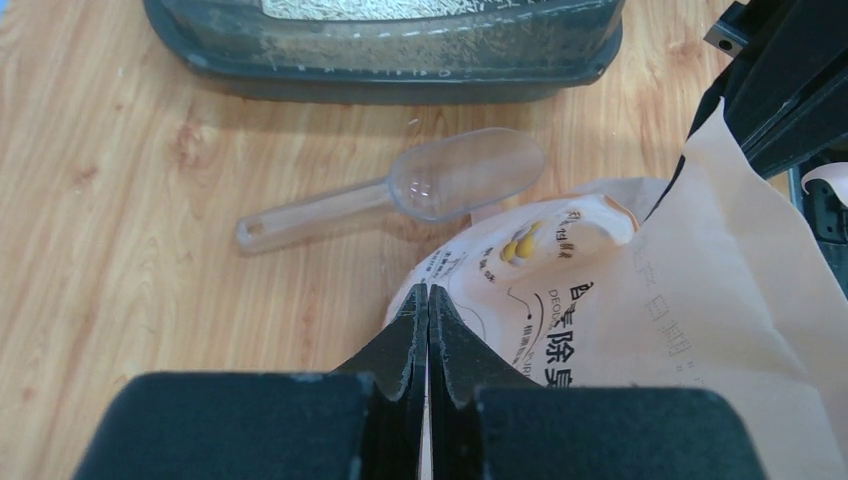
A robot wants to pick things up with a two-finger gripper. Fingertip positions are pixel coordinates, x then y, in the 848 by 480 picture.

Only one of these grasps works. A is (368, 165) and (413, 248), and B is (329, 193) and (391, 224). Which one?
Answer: A

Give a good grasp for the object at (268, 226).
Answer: [[348, 178], [372, 240]]

